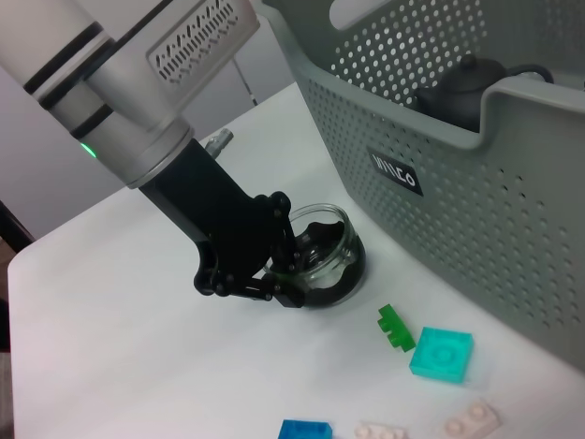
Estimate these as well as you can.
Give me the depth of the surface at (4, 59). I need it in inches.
10.5
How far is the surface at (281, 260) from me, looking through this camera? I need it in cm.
39.9
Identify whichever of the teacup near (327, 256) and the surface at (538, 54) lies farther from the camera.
surface at (538, 54)
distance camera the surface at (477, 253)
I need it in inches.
12.9
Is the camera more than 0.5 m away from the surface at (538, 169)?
No
